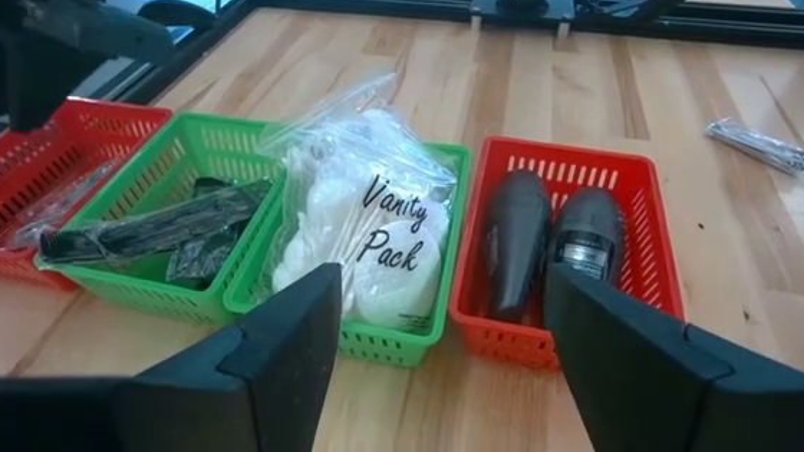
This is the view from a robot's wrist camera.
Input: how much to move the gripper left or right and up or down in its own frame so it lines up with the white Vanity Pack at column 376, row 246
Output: left 27 mm, down 47 mm
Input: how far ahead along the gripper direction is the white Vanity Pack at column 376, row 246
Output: 116 mm
